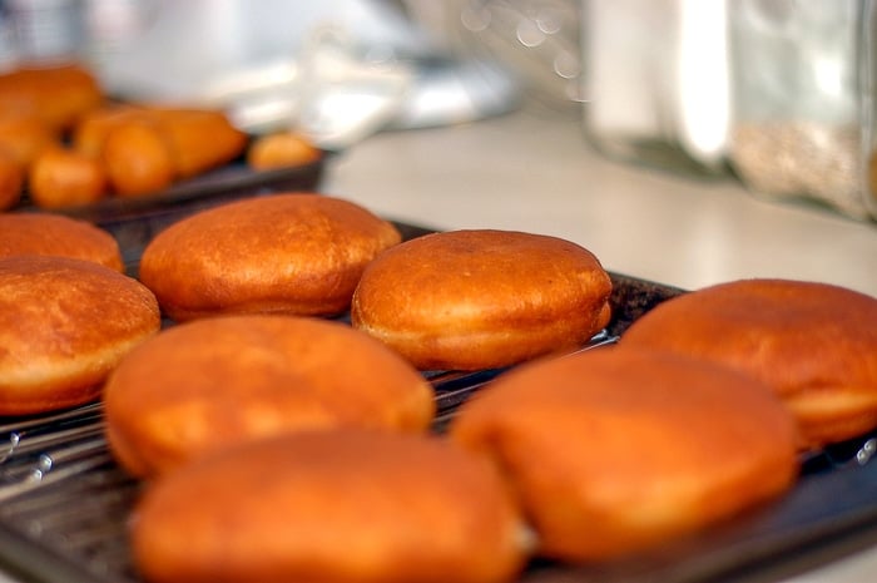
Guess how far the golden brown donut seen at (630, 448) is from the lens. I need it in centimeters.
52.1 centimeters

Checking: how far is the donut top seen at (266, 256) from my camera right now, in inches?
26.8 inches

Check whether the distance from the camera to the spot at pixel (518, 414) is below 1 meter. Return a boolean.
True

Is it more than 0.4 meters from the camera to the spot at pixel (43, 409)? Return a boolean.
True

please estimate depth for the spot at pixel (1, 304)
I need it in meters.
0.632 meters

